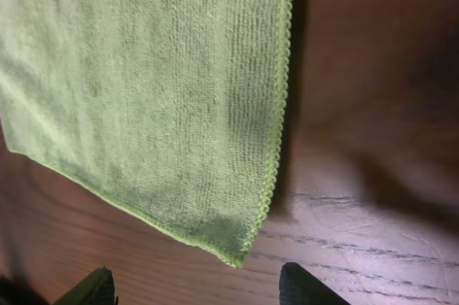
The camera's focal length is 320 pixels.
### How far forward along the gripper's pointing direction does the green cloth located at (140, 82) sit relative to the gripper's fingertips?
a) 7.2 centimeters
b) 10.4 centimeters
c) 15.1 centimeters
b)

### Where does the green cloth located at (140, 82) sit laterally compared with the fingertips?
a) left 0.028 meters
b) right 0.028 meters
a)

